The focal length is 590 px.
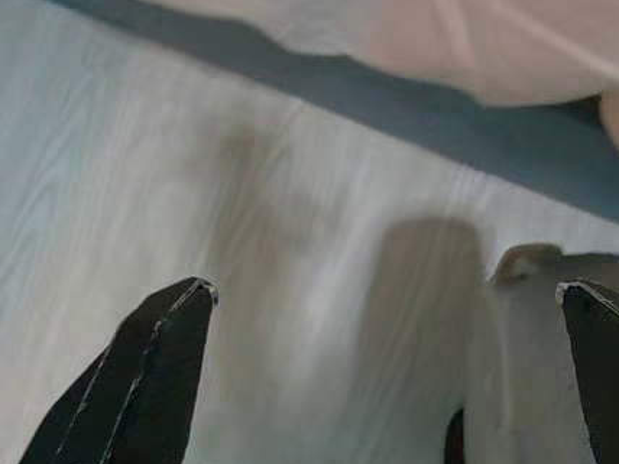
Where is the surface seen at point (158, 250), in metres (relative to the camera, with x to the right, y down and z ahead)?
(-0.135, 0.017, 0.539)

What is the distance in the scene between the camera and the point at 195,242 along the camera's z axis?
535 mm

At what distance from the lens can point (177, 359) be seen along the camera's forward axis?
0.090m

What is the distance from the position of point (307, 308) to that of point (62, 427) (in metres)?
0.448

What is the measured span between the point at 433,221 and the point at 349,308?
0.106 meters

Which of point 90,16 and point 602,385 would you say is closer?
point 602,385

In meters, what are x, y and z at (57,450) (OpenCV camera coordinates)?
(-0.029, 0.025, 0.070)

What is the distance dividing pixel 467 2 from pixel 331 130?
12.21 inches

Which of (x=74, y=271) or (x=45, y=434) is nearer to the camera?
(x=45, y=434)

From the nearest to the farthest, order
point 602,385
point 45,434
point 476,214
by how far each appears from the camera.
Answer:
point 45,434
point 602,385
point 476,214

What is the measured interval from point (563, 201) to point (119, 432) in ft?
1.637

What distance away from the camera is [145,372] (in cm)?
8.0

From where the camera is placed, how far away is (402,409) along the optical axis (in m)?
0.509

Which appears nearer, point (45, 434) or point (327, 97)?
point (45, 434)

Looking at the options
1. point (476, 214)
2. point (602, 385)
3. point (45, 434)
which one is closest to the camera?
point (45, 434)

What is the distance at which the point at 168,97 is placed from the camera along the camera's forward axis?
0.554 meters

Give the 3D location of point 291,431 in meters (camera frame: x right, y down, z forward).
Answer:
(-0.015, 0.175, 0.515)

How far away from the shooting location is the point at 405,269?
1.679 ft

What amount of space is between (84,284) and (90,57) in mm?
214

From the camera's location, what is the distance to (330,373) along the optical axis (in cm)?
51.2

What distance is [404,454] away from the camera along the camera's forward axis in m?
0.509

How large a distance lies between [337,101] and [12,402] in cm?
39.5

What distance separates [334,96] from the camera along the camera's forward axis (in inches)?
19.80
